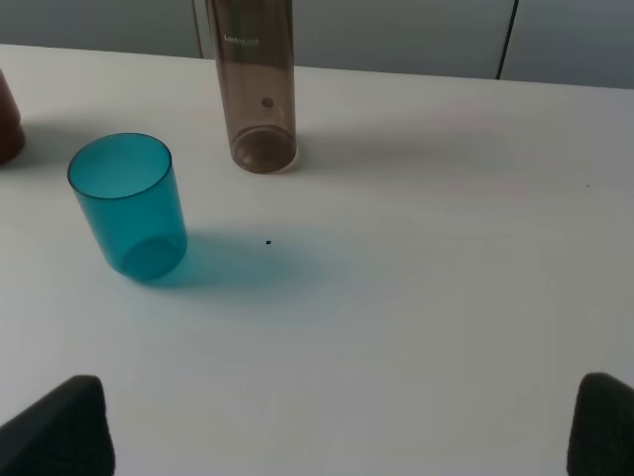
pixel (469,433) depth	33.3 cm
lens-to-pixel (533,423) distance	33.9 cm
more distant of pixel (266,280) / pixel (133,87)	pixel (133,87)
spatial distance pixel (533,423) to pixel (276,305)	16.6 cm
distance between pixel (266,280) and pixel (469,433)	15.7 cm
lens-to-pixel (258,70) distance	40.3 cm
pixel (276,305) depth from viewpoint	38.8 cm
